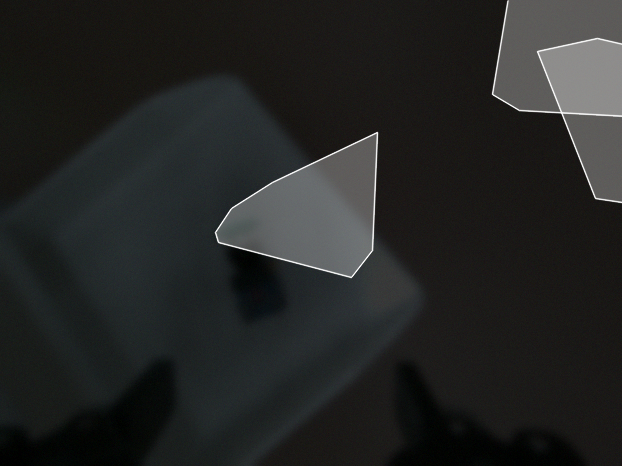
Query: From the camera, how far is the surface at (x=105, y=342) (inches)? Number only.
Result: 13
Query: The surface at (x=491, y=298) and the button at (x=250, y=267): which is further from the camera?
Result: surface at (x=491, y=298)
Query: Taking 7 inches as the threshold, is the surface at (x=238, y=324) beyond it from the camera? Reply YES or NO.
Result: YES
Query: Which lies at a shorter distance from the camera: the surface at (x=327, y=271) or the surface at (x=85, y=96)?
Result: surface at (x=327, y=271)
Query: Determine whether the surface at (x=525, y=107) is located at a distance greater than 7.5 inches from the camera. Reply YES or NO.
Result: YES
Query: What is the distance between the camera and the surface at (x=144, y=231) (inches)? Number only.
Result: 14
